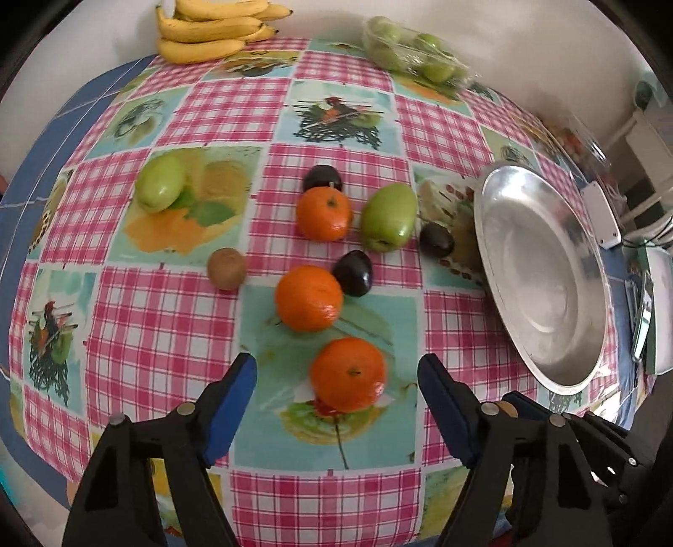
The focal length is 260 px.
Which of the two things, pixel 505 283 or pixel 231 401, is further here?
pixel 505 283

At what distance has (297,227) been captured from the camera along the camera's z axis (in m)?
0.17

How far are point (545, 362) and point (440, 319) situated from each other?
0.13m

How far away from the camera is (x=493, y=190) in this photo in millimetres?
200

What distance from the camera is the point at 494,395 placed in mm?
156

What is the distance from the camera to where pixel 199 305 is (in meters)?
0.15

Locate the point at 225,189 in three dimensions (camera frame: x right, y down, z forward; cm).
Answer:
(-8.3, -7.5, 17.2)

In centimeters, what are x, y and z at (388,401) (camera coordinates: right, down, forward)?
(3.3, 6.9, 14.6)

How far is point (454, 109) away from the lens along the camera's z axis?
255 mm

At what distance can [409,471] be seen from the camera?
0.434 ft

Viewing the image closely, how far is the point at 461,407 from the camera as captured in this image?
0.07m

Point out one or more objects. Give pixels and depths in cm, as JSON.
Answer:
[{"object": "plate", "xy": [542, 274], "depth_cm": 20.1}, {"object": "smaller green fruit", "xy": [161, 187], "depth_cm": 13.7}, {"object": "large green fruit", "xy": [388, 216], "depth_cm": 14.9}]

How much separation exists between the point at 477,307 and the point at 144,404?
24.3cm

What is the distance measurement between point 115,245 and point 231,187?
0.11 metres

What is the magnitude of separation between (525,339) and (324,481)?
0.19 metres

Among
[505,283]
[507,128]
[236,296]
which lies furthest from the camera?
[507,128]

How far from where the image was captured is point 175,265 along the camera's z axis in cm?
15.0

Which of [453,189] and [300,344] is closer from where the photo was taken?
[300,344]
